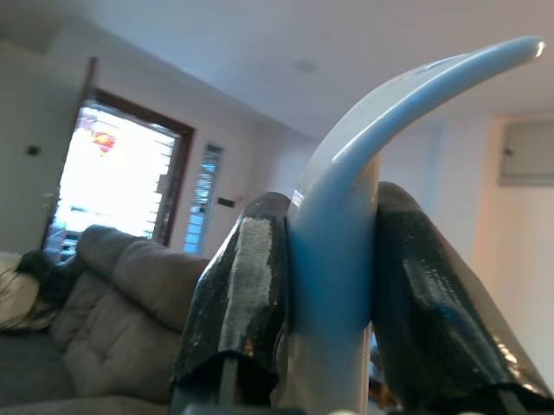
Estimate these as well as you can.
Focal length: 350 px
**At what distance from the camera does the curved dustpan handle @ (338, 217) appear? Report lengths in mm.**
69 mm

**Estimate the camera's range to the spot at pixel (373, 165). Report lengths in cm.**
6.8 cm

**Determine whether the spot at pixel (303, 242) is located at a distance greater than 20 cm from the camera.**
no

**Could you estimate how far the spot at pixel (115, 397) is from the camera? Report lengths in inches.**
33.3 in

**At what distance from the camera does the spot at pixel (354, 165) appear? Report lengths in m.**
0.066 m

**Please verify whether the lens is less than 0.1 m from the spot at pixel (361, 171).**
yes

